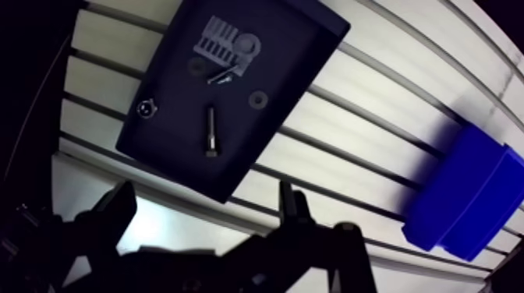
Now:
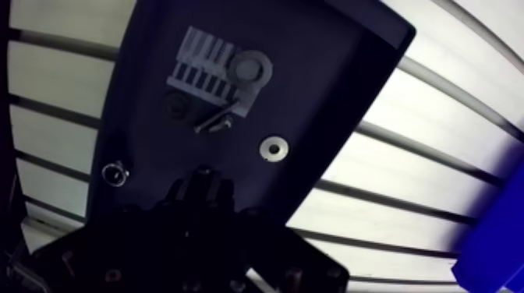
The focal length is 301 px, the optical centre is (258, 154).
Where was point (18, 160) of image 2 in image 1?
[64, 100]
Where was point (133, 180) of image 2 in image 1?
[159, 115]
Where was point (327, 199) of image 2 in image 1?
[293, 145]
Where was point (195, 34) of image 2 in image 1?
[215, 20]
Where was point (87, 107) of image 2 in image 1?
[135, 63]
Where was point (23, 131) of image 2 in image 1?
[76, 76]
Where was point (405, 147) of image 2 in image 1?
[354, 112]
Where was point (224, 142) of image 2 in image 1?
[225, 93]
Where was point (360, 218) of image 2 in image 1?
[320, 166]
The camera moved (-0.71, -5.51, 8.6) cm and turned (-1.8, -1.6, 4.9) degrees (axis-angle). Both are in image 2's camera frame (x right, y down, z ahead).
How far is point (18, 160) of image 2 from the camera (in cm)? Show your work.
Match in image 1: (64, 100)
Lens distortion: too large to triangulate
Estimated depth ≈ 19.1 cm
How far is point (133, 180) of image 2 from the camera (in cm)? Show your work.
Match in image 1: (159, 115)
Lens distortion: too large to triangulate
Estimated depth ≈ 19.5 cm
